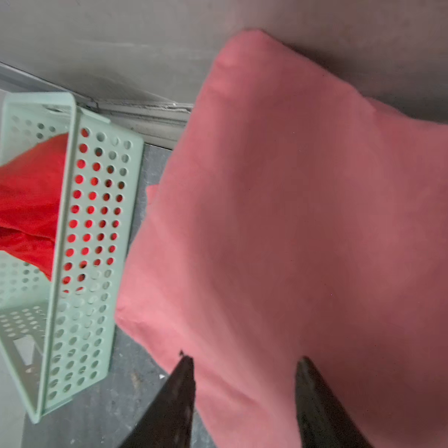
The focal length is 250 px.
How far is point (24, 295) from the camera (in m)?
0.447
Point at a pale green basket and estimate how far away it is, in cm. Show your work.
Position in the image: (58, 352)
Endpoints: (50, 411), (75, 102)
Span in the image = √((75 − 50)² + (411 − 102)²) = 310 px
Physical span ≈ 32.4 cm
Depth = focal length × physical span ÷ span in the image = 250 × 32.4 ÷ 310 = 26.1 cm
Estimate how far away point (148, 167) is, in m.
0.305
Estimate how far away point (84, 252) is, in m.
0.283
